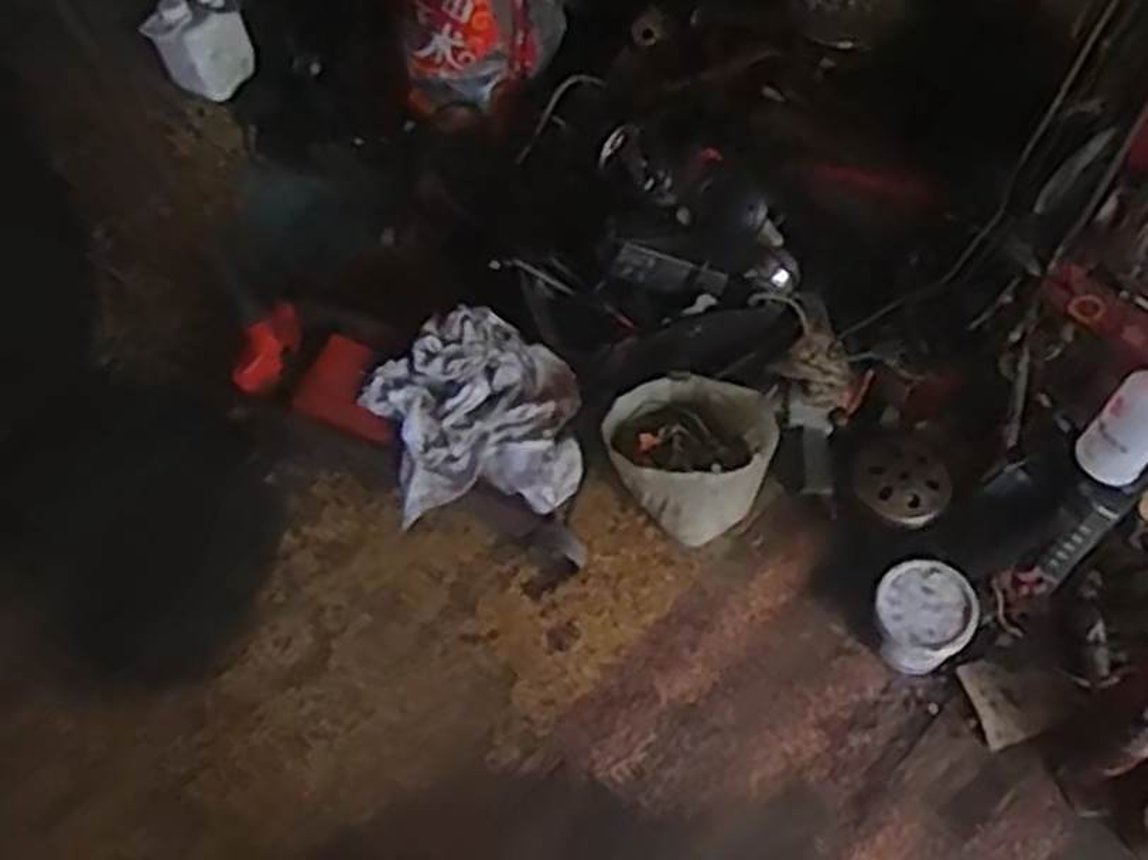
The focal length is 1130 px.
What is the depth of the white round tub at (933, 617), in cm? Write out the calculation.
Endpoints: (925, 558), (925, 674)
Physical span ≈ 14.5 cm
Span in the image = 674 − 558 = 116 px
Depth = focal length × physical span ÷ span in the image = 1130 × 14.5 ÷ 116 = 141.2 cm
